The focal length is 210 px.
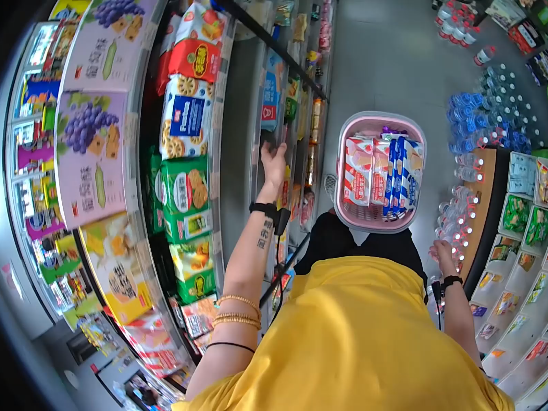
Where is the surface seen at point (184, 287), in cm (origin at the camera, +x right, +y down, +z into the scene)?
(-21.1, 18.8, 43.1)

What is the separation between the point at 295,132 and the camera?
0.871 meters

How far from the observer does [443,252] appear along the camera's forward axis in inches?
19.83

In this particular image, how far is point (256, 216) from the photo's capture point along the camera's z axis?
0.489 meters

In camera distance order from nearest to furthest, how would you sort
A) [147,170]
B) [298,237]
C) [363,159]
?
1. [147,170]
2. [363,159]
3. [298,237]

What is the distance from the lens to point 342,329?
25.0 centimetres

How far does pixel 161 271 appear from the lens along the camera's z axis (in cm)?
54.6

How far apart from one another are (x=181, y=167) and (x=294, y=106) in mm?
608

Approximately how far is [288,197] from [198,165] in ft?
1.925

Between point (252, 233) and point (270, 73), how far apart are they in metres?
0.492

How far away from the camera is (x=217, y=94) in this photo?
0.380 meters

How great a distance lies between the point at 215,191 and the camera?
44.6 centimetres

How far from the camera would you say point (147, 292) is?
351 mm

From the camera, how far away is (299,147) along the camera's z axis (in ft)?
3.384

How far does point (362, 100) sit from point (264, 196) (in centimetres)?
146.2

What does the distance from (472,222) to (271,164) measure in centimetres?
123.3

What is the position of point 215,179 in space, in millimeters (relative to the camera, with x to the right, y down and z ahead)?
(-127, -55, 440)

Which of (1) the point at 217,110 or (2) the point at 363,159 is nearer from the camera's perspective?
(1) the point at 217,110

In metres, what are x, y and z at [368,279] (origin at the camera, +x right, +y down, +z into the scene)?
(0.193, 0.157, 0.387)

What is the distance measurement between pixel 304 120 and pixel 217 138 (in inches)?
26.72

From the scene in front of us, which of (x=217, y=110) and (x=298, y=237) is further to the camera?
(x=298, y=237)

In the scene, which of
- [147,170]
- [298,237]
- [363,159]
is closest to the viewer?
[147,170]
